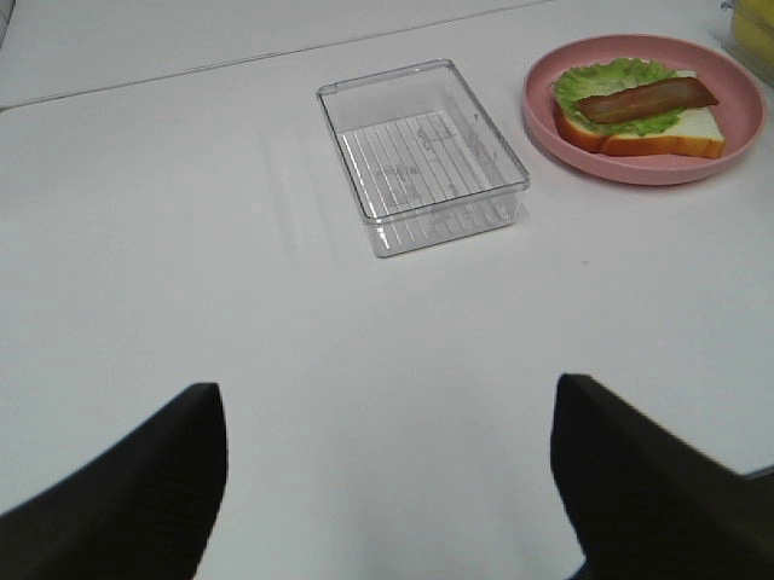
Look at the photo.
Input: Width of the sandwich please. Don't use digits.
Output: five inches
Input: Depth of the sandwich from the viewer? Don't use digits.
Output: twenty-one inches
